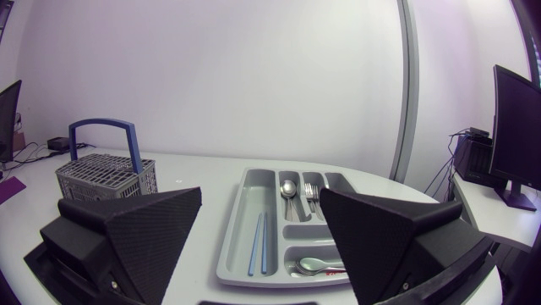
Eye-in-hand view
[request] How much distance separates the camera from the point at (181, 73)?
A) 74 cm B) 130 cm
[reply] A) 74 cm
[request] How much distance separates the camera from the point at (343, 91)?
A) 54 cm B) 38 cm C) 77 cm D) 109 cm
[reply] C) 77 cm
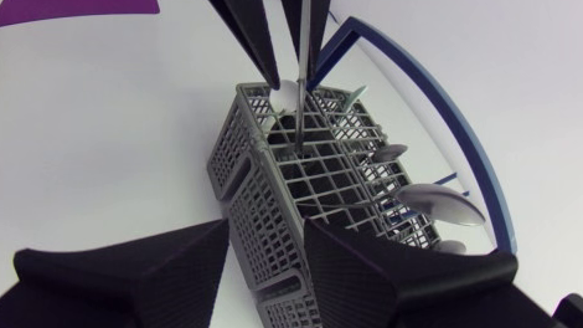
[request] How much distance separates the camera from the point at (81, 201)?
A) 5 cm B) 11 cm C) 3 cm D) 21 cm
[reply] D) 21 cm
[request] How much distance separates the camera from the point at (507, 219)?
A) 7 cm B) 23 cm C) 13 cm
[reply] C) 13 cm
